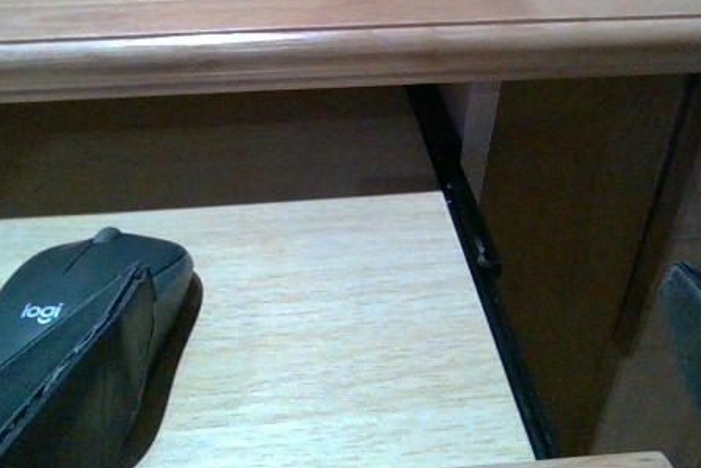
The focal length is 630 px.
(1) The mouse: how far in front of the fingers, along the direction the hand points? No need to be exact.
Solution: around 0.06 meters
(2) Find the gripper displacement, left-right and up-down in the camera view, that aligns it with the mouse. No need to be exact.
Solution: 0.10 meters left and 0.06 meters down
